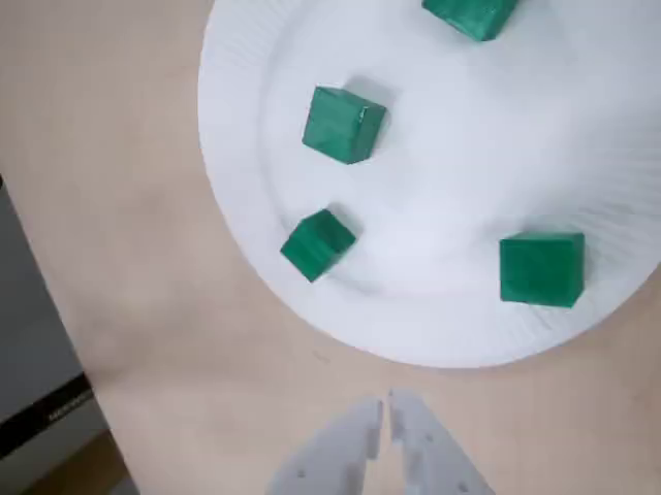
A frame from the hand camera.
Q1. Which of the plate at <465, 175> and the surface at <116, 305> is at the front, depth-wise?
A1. The plate at <465, 175>.

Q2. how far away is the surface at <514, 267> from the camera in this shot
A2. 17 cm.

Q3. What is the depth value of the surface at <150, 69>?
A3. 25 cm.

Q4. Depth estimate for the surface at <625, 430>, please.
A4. 20 cm.

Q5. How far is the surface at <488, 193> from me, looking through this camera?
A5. 19 cm.

